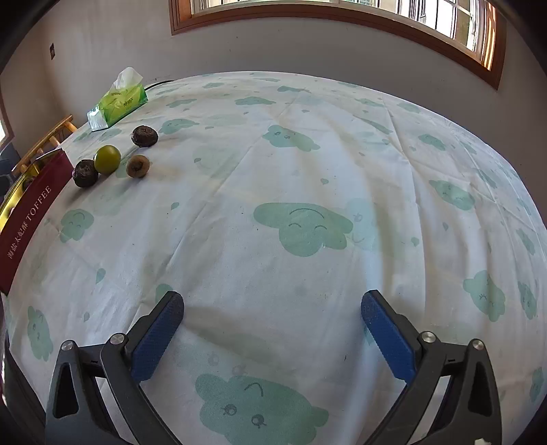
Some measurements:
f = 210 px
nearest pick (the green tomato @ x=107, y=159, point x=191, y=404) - Point x=191, y=404.
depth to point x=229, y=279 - 12 cm.
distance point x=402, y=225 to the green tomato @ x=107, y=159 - 31 cm.
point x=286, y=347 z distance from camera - 10 cm.
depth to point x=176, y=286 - 12 cm.
